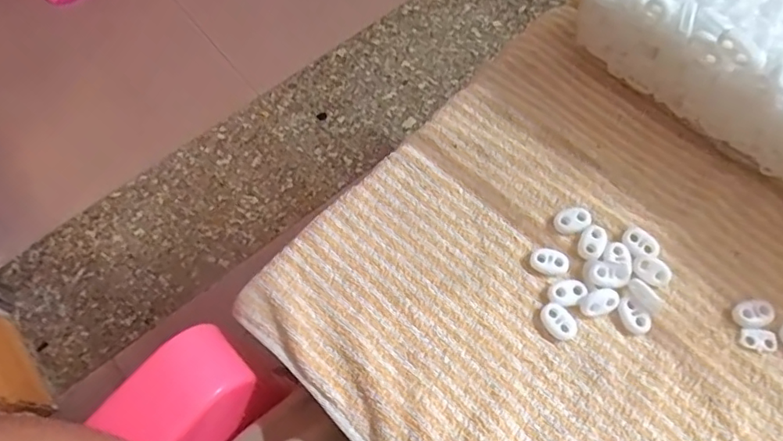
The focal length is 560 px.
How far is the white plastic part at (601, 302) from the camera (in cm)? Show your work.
Endpoints: (578, 306), (620, 298)
Real size ~ 2.4 cm
Size in the image = sqrt((620 - 578)**2 + (306 - 298)**2) = 43 px
Distance = focal length * real size / size in the image = 560 * 2.4 / 43 = 31.3 cm
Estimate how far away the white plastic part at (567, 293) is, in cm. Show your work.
Endpoints: (546, 293), (588, 293)
Real size ~ 2.4 cm
Size in the image = 588 - 546 = 42 px
Distance = focal length * real size / size in the image = 560 * 2.4 / 42 = 32.0 cm
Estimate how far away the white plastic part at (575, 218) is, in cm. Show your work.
Endpoints: (553, 220), (592, 220)
Real size ~ 2.4 cm
Size in the image = 592 - 553 = 39 px
Distance = focal length * real size / size in the image = 560 * 2.4 / 39 = 34.5 cm
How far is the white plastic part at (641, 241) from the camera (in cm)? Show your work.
Endpoints: (625, 230), (656, 257)
Real size ~ 2.4 cm
Size in the image = sqrt((656 - 625)**2 + (257 - 230)**2) = 41 px
Distance = focal length * real size / size in the image = 560 * 2.4 / 41 = 32.8 cm
